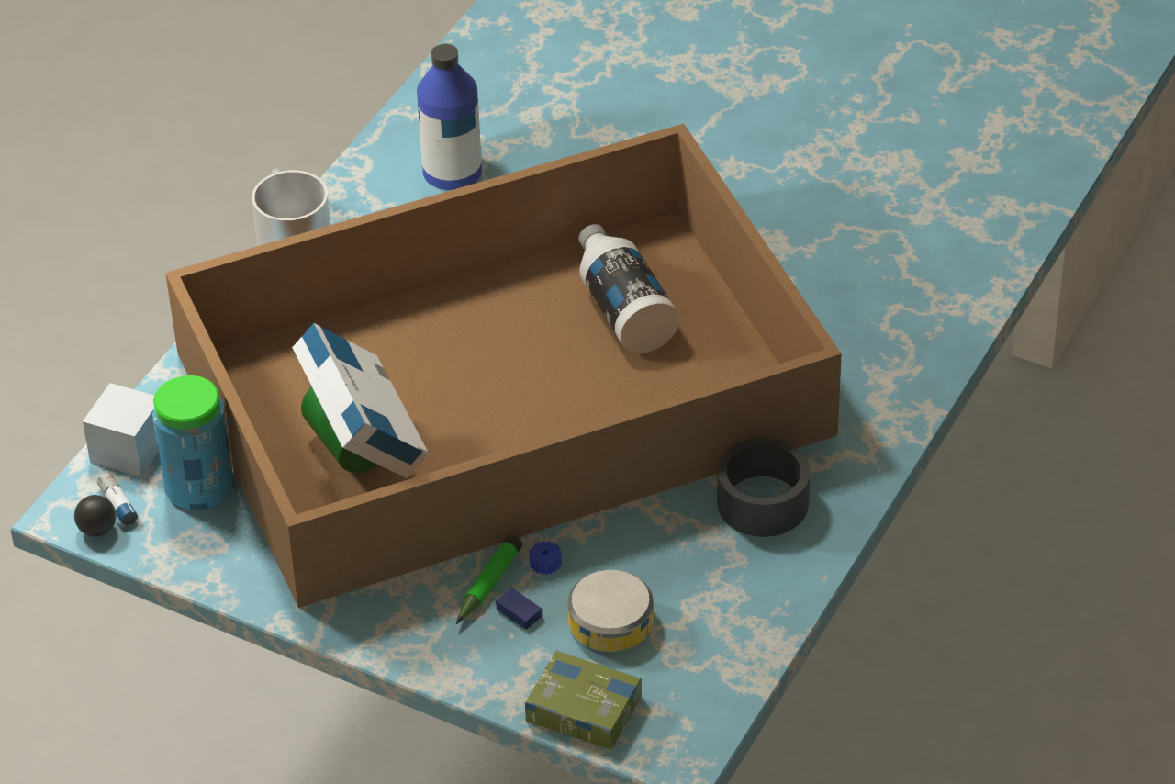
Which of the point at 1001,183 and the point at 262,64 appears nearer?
the point at 1001,183

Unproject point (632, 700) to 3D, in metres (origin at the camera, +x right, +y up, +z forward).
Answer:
(0.044, -0.298, 3.168)

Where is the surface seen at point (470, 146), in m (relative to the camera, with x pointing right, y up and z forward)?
(-0.132, 0.277, 3.697)

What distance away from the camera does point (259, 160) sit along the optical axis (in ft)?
15.73

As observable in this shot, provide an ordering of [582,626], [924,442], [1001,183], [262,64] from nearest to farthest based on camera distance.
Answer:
[582,626]
[924,442]
[1001,183]
[262,64]

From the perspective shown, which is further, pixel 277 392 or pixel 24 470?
pixel 24 470

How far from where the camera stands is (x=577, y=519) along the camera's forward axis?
336.3 centimetres

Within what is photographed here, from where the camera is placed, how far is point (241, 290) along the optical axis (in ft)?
11.51

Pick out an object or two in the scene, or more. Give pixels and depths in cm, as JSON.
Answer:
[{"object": "gear", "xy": [545, 557], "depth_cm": 330.5}, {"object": "can", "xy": [610, 610], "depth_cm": 322.7}]

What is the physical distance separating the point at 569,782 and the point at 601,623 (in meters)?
0.79

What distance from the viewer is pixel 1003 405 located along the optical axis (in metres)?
4.41

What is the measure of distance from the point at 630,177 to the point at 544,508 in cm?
47.0

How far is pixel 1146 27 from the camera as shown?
3914 mm

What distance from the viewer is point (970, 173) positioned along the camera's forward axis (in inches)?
146.93

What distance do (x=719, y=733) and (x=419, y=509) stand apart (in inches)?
14.86

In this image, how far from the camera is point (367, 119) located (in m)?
4.85

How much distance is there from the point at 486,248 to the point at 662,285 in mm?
198

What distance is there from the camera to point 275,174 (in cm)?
361.3
